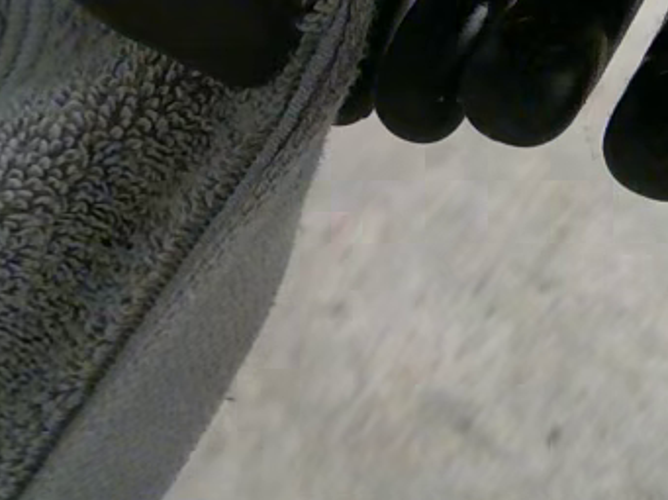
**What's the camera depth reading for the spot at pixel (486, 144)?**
About 62.1 centimeters

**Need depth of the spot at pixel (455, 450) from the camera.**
About 54.8 centimeters

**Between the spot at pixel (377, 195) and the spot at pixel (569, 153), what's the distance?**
About 16.0 centimeters

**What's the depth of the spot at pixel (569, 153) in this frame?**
About 61.2 centimeters

